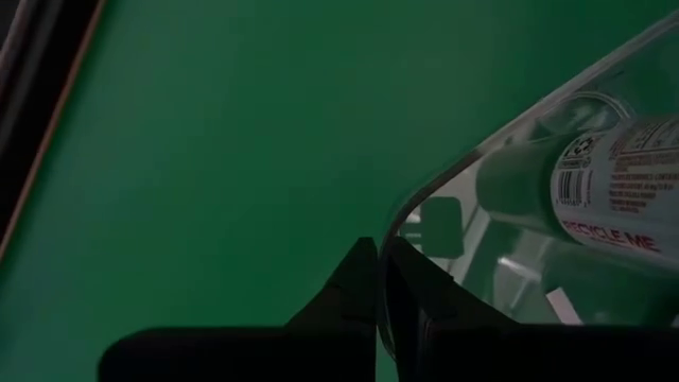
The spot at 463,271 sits 19.5 cm from the camera.
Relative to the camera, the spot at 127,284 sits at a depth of 20.5 cm.
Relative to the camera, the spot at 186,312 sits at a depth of 20.3 cm.
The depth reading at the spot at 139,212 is 20.3 cm.
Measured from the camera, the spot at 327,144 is 19.4 cm away.
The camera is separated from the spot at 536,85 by 18.6 cm.
